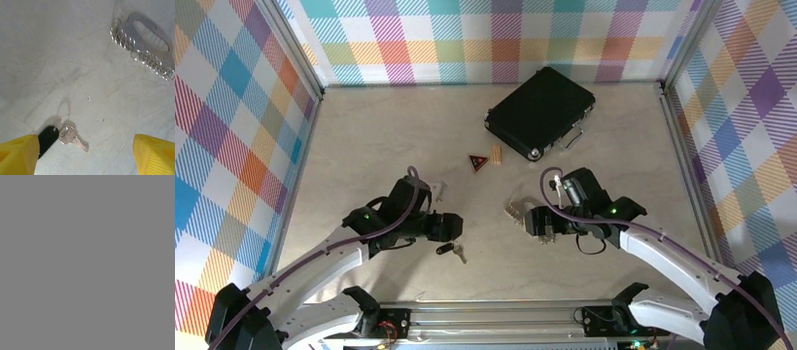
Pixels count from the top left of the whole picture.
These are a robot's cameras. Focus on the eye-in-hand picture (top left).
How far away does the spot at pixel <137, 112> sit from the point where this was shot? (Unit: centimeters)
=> 25.4 cm
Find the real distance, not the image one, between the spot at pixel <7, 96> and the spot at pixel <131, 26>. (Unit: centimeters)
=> 23.6 cm
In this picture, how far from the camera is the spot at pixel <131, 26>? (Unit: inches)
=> 10.4 in
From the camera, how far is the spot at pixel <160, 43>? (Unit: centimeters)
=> 29.3 cm
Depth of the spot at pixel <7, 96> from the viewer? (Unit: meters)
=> 0.173 m
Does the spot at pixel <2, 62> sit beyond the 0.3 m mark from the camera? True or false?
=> False
